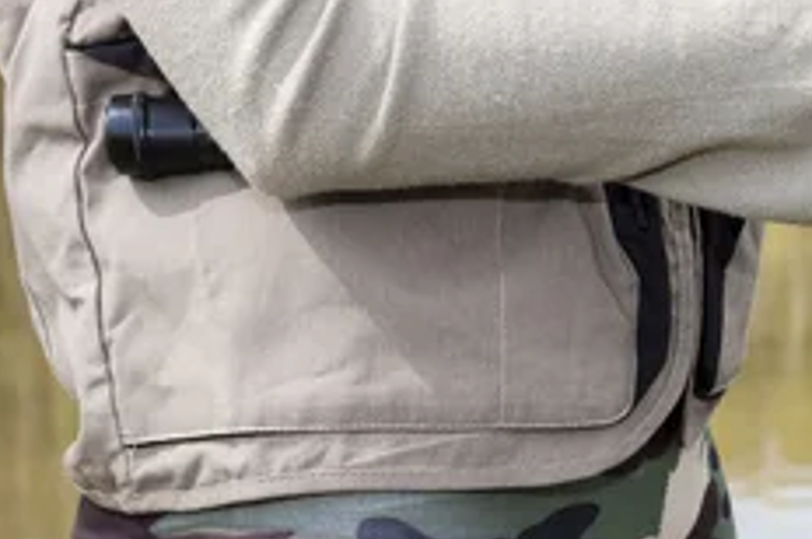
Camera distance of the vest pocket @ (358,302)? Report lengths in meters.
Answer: About 1.377m from the camera.
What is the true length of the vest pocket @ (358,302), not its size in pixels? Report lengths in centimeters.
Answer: Around 22.1cm long.
